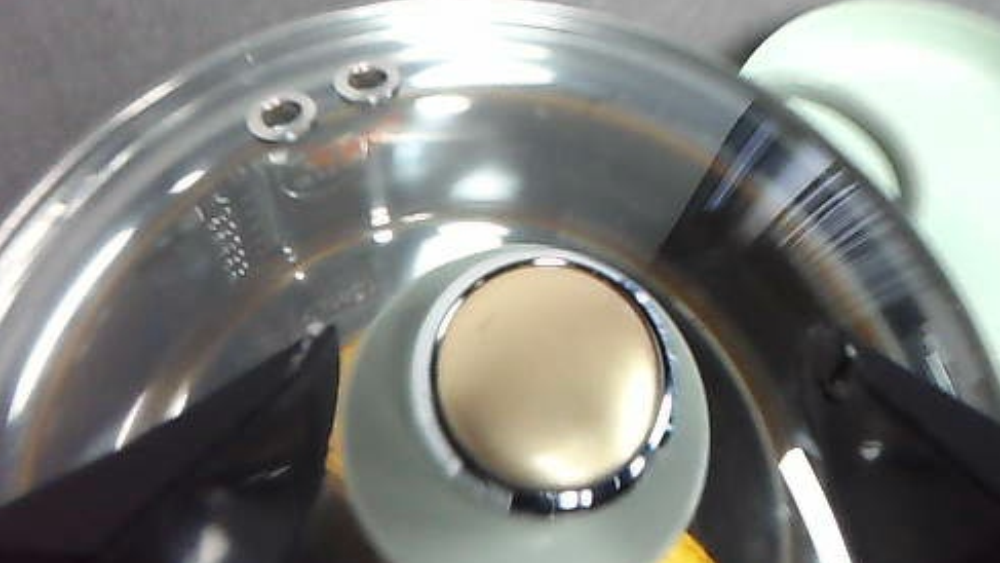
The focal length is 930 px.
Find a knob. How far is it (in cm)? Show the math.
Position in the image: (547, 383)
Endpoints: (466, 298), (633, 459)
Size in the image = √((633 − 466)² + (459 − 298)²) = 232 px
Physical size ≈ 3.9 cm
Distance = focal length × physical size / size in the image = 930 × 3.9 / 232 = 15.6 cm
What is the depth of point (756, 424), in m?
0.278
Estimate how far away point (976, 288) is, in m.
0.408
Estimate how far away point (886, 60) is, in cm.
45.9
